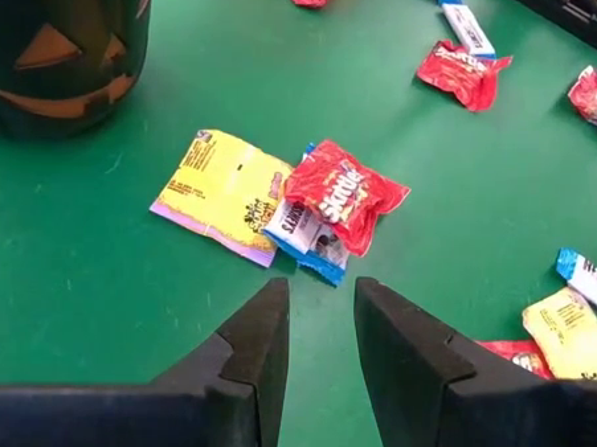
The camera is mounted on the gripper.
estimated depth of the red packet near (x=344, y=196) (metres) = 0.284
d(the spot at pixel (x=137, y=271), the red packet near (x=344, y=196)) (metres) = 0.138
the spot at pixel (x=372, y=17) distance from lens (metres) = 0.427
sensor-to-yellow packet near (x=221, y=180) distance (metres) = 0.283
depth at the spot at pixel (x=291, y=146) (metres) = 0.323
